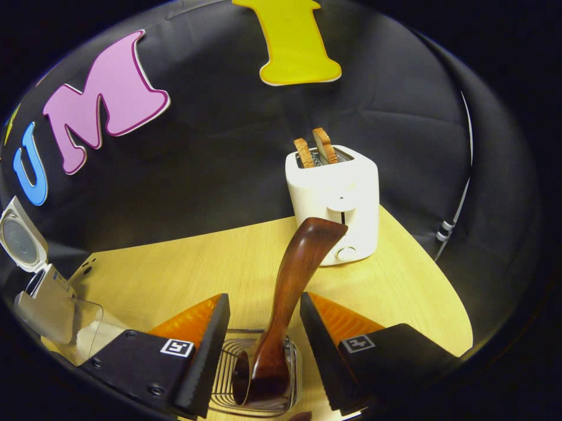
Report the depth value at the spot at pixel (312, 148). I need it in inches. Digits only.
14.9
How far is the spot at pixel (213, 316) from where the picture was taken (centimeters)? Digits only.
9.9
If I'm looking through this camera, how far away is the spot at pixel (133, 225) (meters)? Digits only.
0.415
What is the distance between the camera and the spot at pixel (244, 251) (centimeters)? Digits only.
39.4
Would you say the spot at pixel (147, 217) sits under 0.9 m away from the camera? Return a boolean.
True
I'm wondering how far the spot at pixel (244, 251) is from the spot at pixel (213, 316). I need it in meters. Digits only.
0.298
